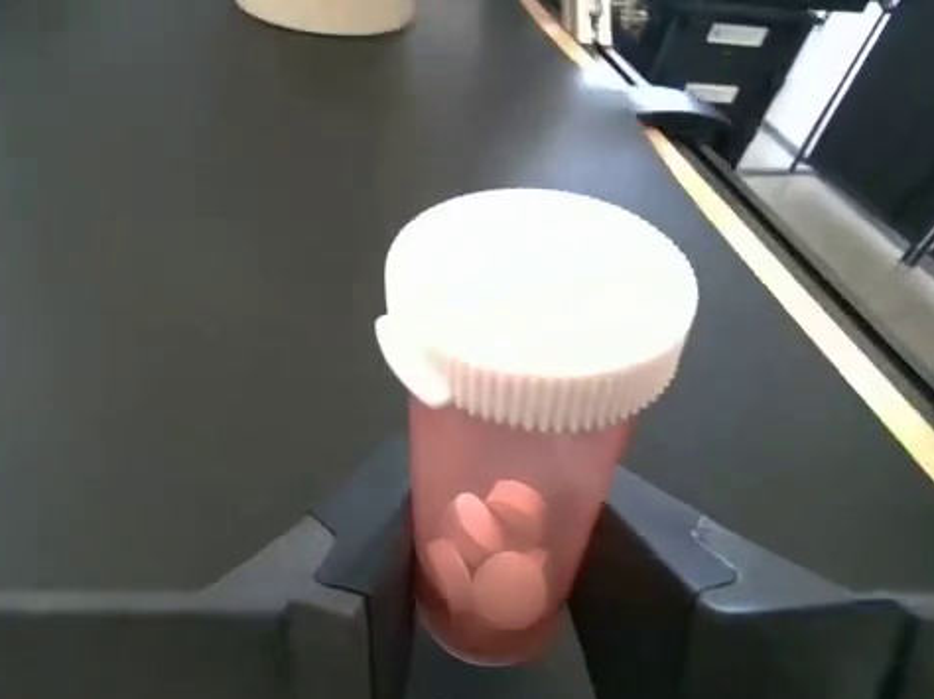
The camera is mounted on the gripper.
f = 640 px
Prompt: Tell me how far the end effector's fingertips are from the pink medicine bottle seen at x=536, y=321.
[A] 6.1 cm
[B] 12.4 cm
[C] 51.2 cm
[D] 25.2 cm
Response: A

